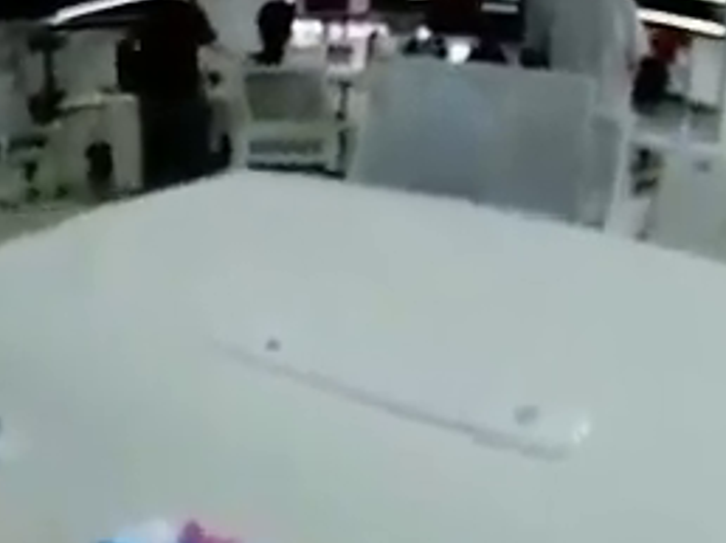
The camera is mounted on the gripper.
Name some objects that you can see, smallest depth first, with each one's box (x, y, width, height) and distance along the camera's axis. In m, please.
1. white plastic strip: [219, 335, 372, 124]; 0.375 m
2. office chair: [228, 68, 115, 106]; 2.772 m

